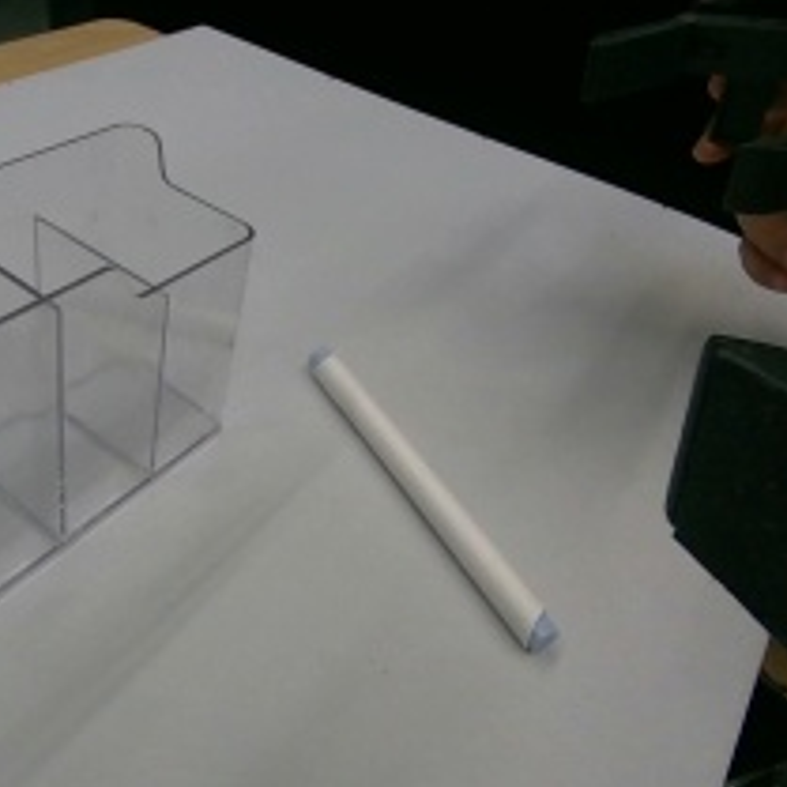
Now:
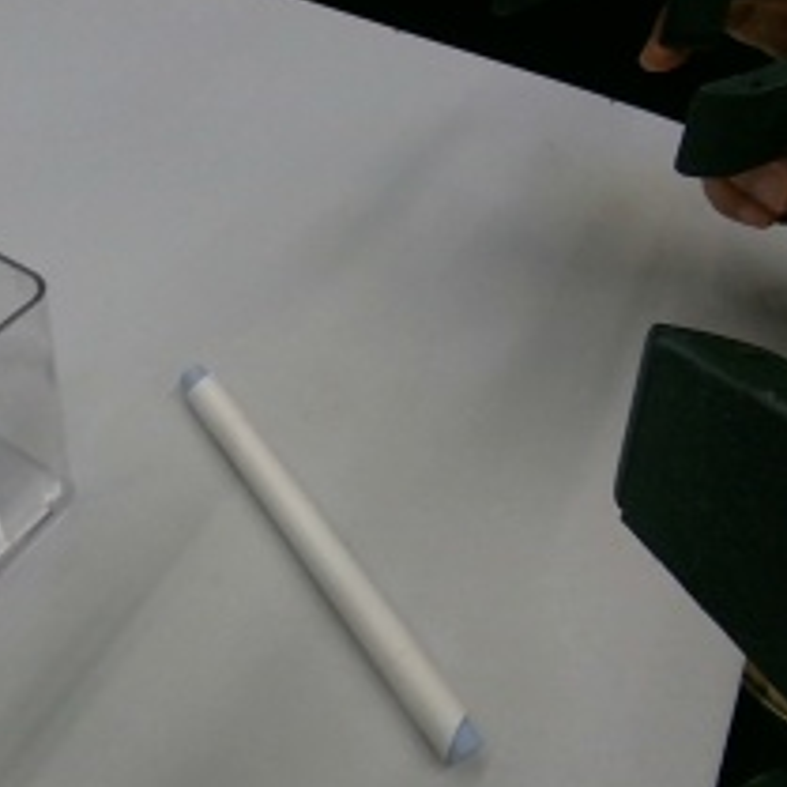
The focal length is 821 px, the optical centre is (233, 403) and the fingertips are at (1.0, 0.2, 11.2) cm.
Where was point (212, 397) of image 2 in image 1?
[336, 370]
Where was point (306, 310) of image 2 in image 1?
[409, 325]
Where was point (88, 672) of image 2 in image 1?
[234, 552]
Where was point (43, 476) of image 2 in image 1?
[196, 412]
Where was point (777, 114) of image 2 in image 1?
out of view
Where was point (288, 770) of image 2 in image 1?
[396, 639]
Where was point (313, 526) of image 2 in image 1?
[420, 471]
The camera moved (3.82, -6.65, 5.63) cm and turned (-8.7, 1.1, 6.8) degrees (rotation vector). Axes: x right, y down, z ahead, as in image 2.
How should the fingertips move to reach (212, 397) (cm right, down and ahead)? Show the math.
Match in image 1: (336, 370)
Lens distortion: small
With the camera's turn undone = (336, 370) rotated by (8.7, -1.1, -6.8) degrees = (310, 233)
Disparity in y = 233 − 397 = -164 px
Pixels from centre = 233 − 403 = -170 px
Depth = (focal length × move down − pixels from centre × move ahead) / disparity = (821 × (-6.65) − (-170) × 5.63) / (-164) = (-5459.65 − (-957.1)) / (-164) = -4502.55 / (-164) = 27.5 cm
Right of the camera = (x − centre x) × depth / focal length = (212 − 233) × 27.5 / 821 = -0.7 cm
Down from the camera = (y − centre y) × depth / focal length = (397 − 403) × 27.5 / 821 = -0.2 cm
From the fingertips = (right, down, depth) − fingertips = (-0.7, -0.2, 27.5) − (1.0, 0.2, 11.2) = (-1.7, -0.4, 16.3) cm
Would the fingertips close on that exact spot? no
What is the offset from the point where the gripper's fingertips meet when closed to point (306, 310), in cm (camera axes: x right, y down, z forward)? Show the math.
Match in image 1: (409, 325)
Lens distortion: small
With the camera's turn undone = (409, 325) rotated by (8.7, -1.1, -6.8) degrees = (379, 177)
Disparity in y = 177 − 310 = -133 px
Pixels from centre = 177 − 403 = -226 px
Depth = (focal length × move down − pixels from centre × move ahead) / disparity = (821 × (-6.65) − (-226) × 5.63) / (-133) = (-5459.65 − (-1272.38)) / (-133) = -4187.27 / (-133) = 31.5 cm
Right of the camera = (x − centre x) × depth / focal length = (306 − 233) × 31.5 / 821 = 2.8 cm
Down from the camera = (y − centre y) × depth / focal length = (310 − 403) × 31.5 / 821 = -3.6 cm
From the fingertips = (right, down, depth) − fingertips = (2.8, -3.6, 31.5) − (1.0, 0.2, 11.2) = (1.8, -3.8, 20.3) cm
Would the fingertips close on that exact spot? no
